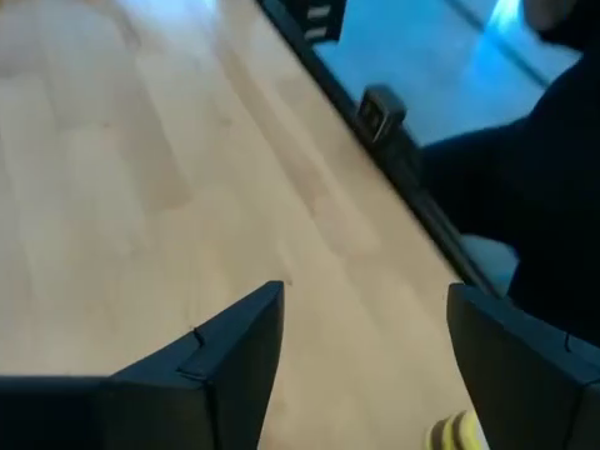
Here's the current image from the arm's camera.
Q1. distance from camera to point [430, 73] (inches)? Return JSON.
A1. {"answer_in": 80.3}

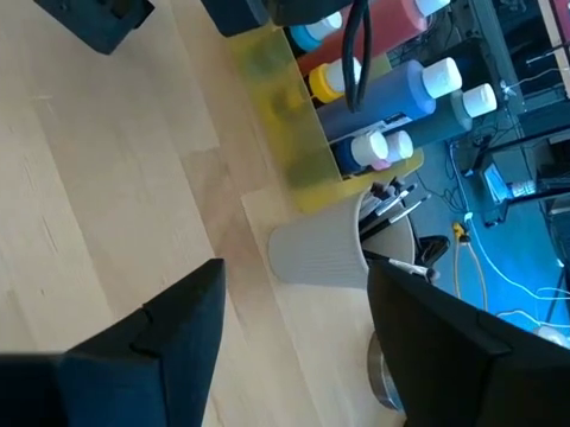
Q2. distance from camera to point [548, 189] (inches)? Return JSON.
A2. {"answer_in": 131.0}

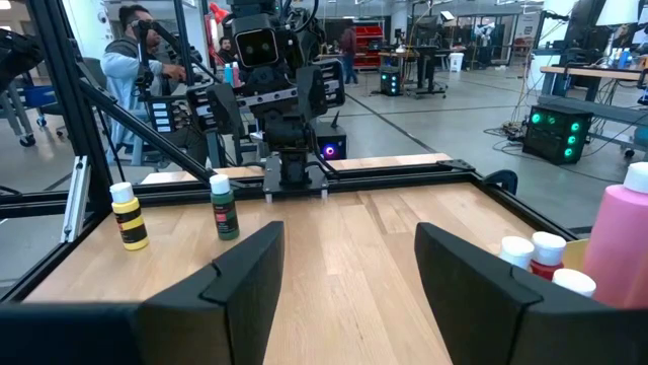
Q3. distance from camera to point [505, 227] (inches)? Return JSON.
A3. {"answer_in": 20.5}

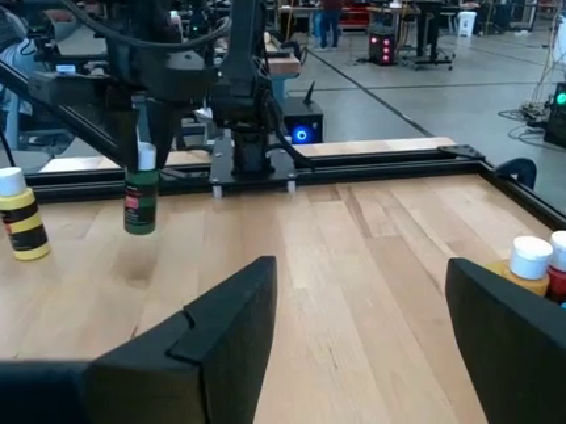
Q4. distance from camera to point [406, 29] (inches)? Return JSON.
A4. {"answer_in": 227.4}

